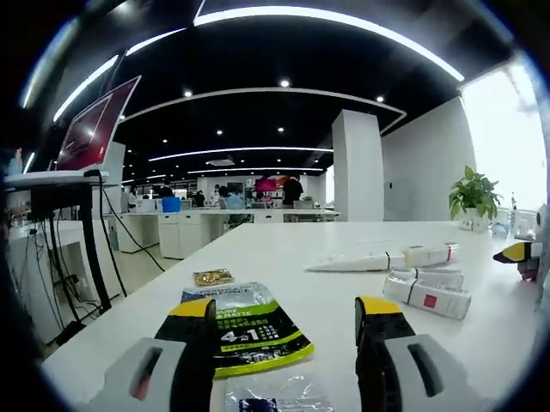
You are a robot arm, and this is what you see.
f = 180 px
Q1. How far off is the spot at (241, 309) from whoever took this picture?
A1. I'd estimate 0.18 metres.

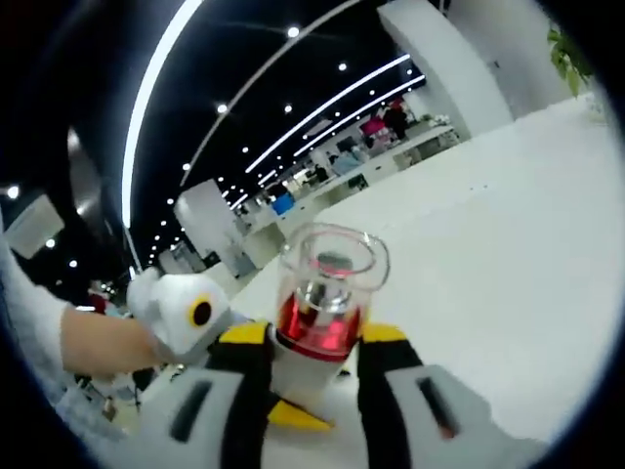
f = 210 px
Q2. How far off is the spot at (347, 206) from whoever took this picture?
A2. I'd estimate 0.85 metres.

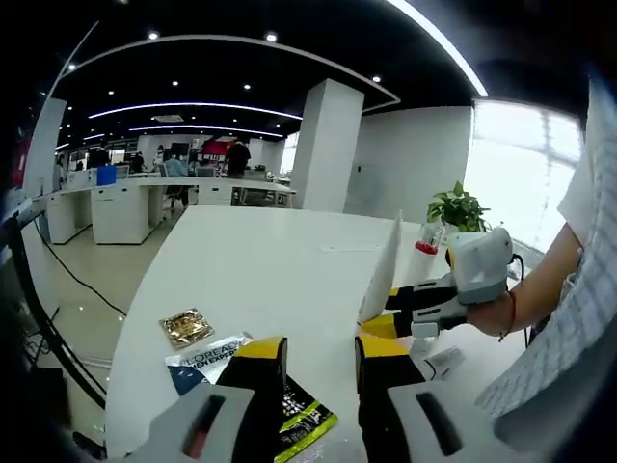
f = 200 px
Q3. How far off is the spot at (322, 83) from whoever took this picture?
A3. I'd estimate 2.48 metres.

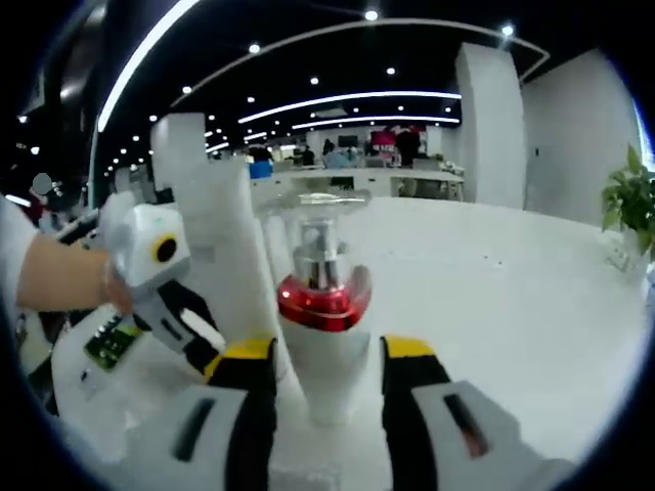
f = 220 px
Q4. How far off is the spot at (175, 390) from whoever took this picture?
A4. I'd estimate 0.14 metres.

